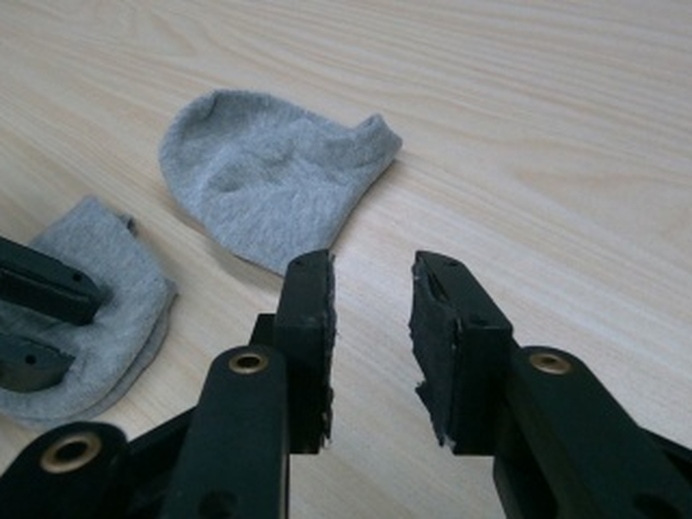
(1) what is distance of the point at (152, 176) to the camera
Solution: 23 centimeters
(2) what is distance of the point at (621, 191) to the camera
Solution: 19 centimeters
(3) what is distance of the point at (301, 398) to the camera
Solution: 7 centimeters
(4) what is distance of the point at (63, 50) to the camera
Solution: 30 centimeters
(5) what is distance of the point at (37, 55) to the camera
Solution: 30 centimeters
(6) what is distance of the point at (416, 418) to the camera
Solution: 15 centimeters
